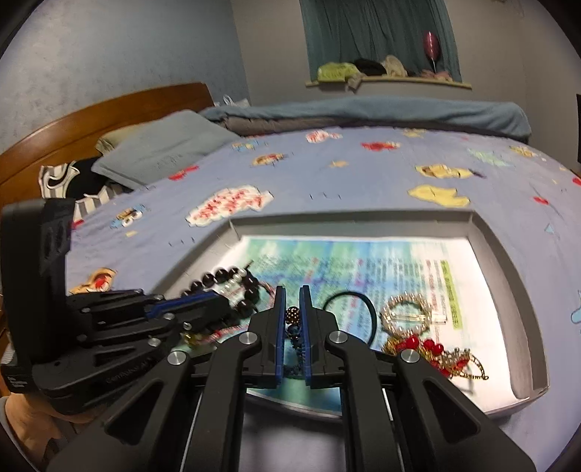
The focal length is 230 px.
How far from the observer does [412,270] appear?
0.180 meters

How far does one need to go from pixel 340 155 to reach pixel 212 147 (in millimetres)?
665

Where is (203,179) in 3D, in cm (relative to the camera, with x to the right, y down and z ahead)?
(-24.1, -15.7, 59.2)

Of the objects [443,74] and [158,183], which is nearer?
[158,183]

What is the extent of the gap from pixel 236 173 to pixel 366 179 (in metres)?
0.361

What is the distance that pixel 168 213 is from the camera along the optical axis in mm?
435

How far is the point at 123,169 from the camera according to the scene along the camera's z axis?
0.684 m

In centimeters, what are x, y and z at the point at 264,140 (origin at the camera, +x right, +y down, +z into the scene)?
(-11.4, -41.6, 93.2)

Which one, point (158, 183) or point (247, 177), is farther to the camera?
point (158, 183)

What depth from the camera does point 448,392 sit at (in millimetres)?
42

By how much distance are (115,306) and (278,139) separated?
909mm

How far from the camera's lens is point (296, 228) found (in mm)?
260

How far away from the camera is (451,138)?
615 millimetres

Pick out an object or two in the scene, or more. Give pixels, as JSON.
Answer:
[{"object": "wooden headboard", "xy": [99, 113]}, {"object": "crystal ring brooch", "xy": [408, 314]}]

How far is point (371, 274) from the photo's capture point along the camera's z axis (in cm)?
19.0

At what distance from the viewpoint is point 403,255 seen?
19.8 cm

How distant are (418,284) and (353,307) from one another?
0.060 m

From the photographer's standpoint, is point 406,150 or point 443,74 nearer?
point 406,150
